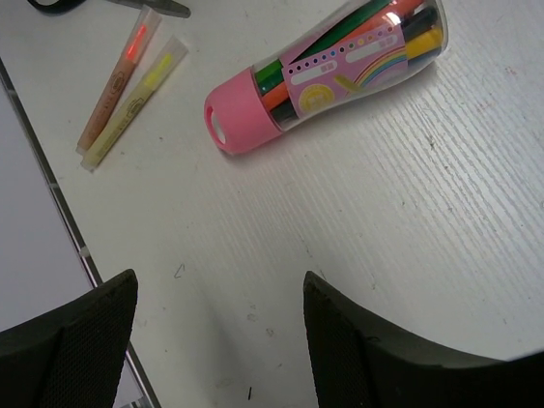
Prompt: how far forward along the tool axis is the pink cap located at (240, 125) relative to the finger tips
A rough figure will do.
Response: 104 mm

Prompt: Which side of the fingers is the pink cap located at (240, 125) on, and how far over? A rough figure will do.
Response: Right: 8 mm

